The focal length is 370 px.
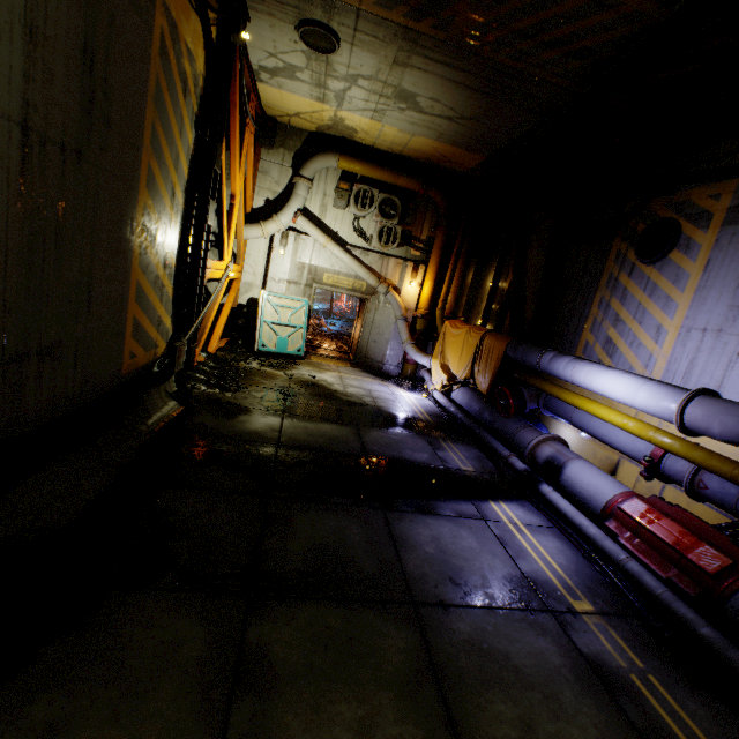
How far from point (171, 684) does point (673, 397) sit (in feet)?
19.5

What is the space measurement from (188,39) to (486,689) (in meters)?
7.98

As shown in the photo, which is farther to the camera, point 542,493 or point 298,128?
point 298,128

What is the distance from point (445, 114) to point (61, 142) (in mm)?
8347

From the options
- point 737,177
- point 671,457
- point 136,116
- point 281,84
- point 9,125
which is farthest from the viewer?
point 281,84

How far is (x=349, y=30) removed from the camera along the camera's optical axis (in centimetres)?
668

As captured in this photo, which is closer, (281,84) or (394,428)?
(394,428)

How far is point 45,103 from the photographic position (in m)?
2.79

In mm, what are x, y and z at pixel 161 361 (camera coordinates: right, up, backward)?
(-3411, 123, -6047)

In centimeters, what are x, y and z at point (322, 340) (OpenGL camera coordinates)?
(-208, 131, -1645)

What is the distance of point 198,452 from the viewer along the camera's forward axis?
17.3 feet

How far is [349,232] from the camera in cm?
1256

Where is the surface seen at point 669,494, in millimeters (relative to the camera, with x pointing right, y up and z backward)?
(4663, -1950, -5750)

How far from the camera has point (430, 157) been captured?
11.5 m

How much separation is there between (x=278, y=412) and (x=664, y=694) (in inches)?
252

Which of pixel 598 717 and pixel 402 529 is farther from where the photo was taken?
pixel 402 529

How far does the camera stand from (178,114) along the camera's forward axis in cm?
511

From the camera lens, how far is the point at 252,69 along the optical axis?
8.77 m

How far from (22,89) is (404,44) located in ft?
21.3

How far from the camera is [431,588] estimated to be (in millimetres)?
3738

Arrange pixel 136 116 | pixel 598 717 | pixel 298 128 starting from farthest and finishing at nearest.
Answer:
pixel 298 128
pixel 136 116
pixel 598 717

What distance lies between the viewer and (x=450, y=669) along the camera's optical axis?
116 inches

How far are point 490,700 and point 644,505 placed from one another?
3611 millimetres
